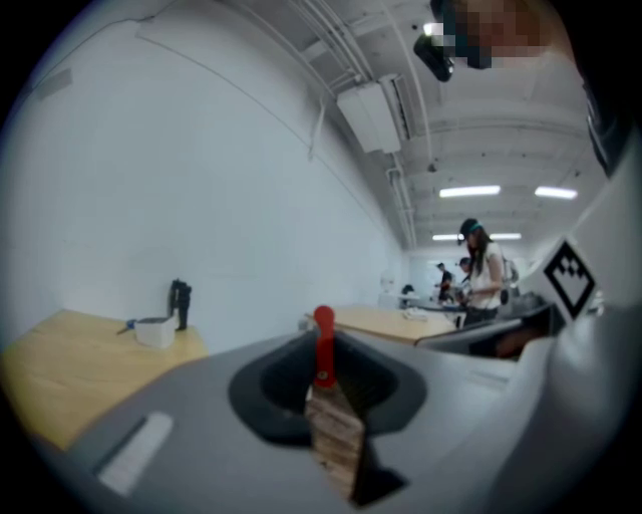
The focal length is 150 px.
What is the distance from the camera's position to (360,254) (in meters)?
2.130

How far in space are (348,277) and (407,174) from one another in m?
2.770

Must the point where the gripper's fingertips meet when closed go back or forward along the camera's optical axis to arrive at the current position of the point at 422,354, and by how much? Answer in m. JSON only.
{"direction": "back", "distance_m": 0.054}

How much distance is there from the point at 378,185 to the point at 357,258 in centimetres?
219.8

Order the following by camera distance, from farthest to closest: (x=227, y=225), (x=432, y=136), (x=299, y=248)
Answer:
(x=432, y=136), (x=299, y=248), (x=227, y=225)

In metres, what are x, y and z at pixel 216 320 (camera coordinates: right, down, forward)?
(-0.518, 0.311, 0.622)

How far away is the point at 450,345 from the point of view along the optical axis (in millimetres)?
95

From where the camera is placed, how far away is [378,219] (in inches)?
118.61

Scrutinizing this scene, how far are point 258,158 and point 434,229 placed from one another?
19.517 feet

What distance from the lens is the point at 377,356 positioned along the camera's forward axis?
62 millimetres

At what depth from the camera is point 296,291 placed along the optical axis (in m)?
1.087

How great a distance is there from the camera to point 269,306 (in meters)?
0.890

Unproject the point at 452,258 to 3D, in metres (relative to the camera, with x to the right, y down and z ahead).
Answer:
(5.075, 0.045, 4.806)

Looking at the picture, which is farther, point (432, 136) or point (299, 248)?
point (432, 136)

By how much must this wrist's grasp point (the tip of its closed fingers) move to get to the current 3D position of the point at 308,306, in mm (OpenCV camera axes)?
(-118, 347, 1080)

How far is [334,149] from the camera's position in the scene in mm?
1606

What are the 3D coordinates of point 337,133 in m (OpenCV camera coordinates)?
(0.208, -1.667, 1.689)

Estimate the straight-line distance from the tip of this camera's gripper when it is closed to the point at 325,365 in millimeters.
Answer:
29

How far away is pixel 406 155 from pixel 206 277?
142.06 inches

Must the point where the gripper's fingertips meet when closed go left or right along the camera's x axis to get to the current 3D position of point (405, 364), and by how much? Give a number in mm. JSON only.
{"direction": "right", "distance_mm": 27}

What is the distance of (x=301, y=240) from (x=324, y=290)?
52.7cm

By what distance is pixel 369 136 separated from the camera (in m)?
1.643

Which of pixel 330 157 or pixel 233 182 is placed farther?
pixel 330 157

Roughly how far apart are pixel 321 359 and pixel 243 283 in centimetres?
79.1

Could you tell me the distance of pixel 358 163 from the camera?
224.2 centimetres

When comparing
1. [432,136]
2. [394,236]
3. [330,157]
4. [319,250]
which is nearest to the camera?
[319,250]
